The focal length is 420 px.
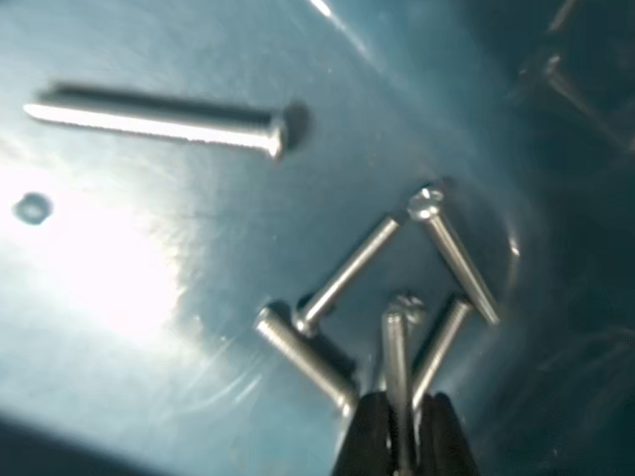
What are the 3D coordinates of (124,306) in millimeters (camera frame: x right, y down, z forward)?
(-40, 13, 106)

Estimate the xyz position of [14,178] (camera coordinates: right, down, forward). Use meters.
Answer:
(-0.055, -0.012, 0.093)

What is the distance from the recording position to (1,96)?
8.7 centimetres

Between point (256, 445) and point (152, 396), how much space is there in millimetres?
29

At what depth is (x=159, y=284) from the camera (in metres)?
0.105

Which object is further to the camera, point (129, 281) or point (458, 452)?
point (129, 281)

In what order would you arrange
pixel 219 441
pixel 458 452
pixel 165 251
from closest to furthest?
pixel 458 452 < pixel 165 251 < pixel 219 441

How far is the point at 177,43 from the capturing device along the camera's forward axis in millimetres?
84

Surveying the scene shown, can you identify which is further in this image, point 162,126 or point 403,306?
point 403,306

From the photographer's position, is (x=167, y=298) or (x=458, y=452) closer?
(x=458, y=452)

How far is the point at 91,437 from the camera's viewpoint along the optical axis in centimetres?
11.8

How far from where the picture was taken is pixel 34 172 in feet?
0.305

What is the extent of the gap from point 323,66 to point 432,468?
0.074m

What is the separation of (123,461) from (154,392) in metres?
0.019

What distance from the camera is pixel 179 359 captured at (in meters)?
0.112

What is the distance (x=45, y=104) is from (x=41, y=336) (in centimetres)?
4.7

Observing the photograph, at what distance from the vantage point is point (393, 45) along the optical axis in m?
0.085

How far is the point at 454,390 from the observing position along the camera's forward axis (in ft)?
0.397

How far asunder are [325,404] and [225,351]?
1.22 inches

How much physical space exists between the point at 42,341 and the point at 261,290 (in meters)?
0.045

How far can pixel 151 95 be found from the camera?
88 millimetres

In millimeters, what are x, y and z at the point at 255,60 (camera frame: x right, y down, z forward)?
(-12, -34, 86)

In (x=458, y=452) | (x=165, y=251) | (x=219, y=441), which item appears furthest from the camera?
(x=219, y=441)
